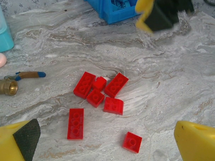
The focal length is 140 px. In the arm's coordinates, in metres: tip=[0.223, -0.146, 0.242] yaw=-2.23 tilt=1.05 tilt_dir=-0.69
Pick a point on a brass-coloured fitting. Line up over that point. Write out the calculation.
Brass-coloured fitting: at (2, 87)
Where the gripper would land: (98, 157)
Error right in the image: about -0.223 m
Error up in the image: about 0.132 m
Image right, in the arm's axes = (cos(yaw), sin(yaw)) = (cos(-2.23), sin(-2.23)) = (-0.612, -0.790)
Image up, in the arm's axes = (-sin(yaw), cos(yaw)) = (0.790, -0.612)
Move = error right * image right + error up * image up = -0.223 * (-0.612, -0.790) + 0.132 * (0.790, -0.612) = (0.241, 0.095) m
New position = tip + move = (0.223, -0.146) + (0.241, 0.095) = (0.464, -0.051) m
Length of the move = sqrt(0.241^2 + 0.095^2) = 0.259 m
Lined up already (within 0.02 m)? 0.259 >= 0.02, so no
